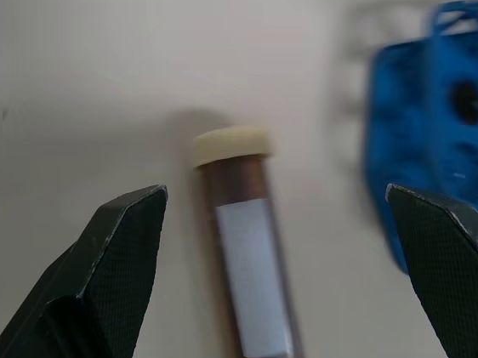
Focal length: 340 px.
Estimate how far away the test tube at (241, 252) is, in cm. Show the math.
Physical size ≈ 2.7 cm
Edges: (217, 256), (280, 246)
Size in pixels = √((280 − 217)² + (256 − 246)²) = 64 px
Distance from the camera = focal length × physical size / size in pixels = 340 × 2.7 / 64 = 14.3 cm
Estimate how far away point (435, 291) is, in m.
0.076
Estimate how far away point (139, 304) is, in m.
0.077
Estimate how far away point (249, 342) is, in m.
0.133
